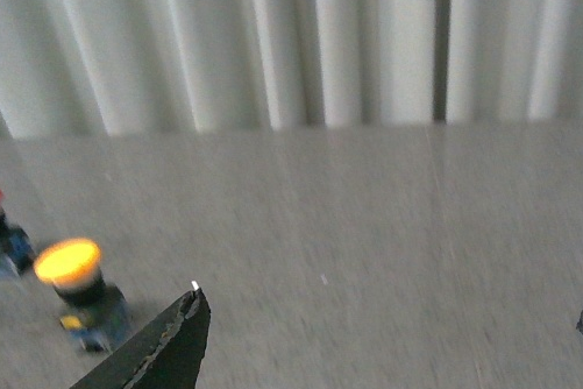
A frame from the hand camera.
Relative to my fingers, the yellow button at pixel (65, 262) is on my left.
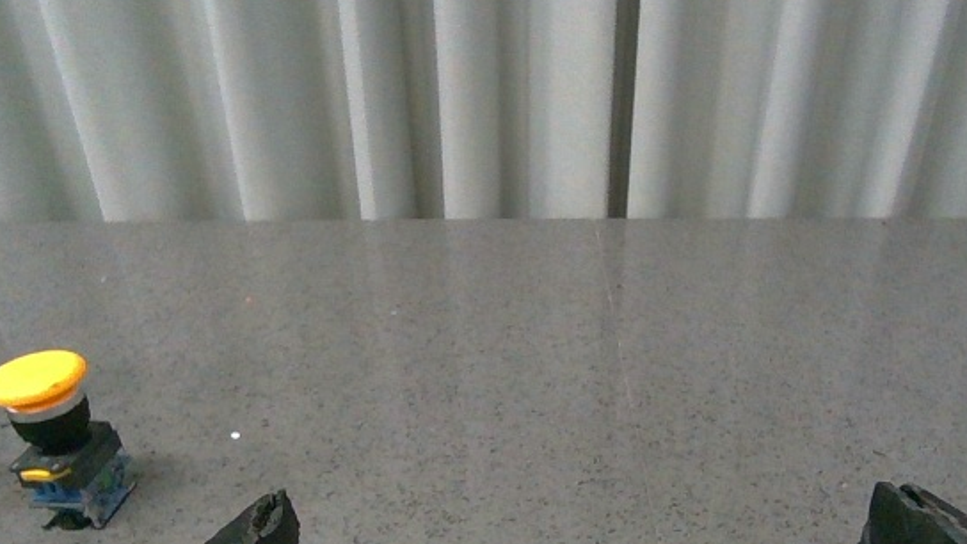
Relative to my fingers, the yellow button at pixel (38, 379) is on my left.
